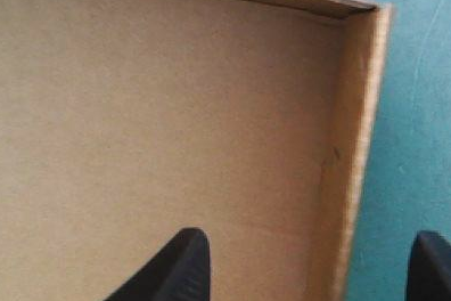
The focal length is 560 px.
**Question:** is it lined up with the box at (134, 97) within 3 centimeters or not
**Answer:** No.

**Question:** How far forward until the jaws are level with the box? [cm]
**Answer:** About 12.2 centimeters.

